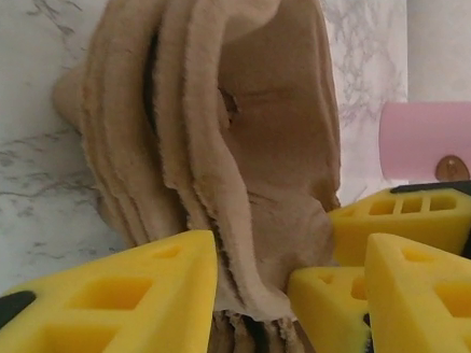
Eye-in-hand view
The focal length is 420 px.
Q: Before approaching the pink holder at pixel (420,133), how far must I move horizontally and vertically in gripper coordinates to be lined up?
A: right: 15.3 cm, down: 19.2 cm
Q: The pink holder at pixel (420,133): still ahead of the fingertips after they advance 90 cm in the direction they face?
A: nope
